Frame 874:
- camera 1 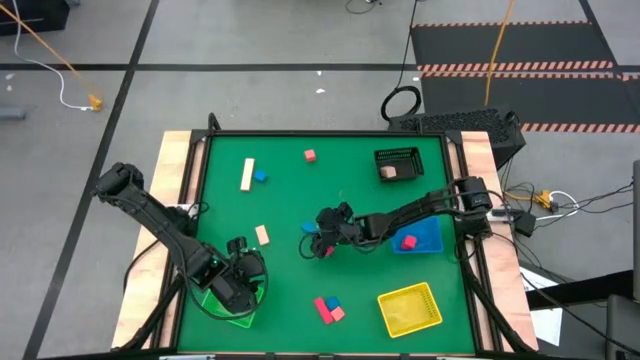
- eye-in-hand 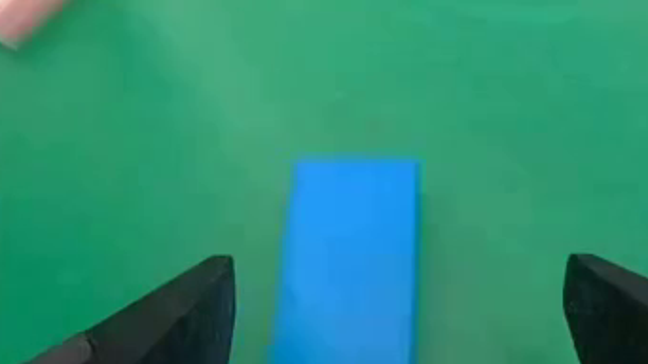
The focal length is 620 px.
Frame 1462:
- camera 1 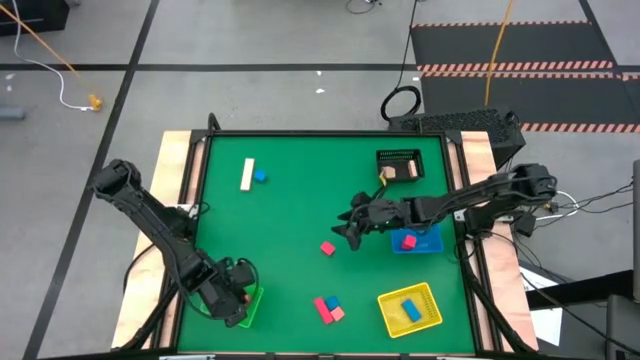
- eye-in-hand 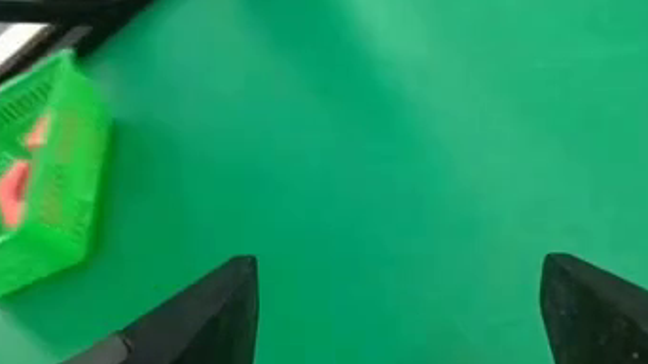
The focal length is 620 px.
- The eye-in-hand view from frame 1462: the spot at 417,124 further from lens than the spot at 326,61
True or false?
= false
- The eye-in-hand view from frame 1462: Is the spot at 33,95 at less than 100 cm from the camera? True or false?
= true
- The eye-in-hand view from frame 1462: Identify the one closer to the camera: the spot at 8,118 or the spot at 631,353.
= spot at 631,353
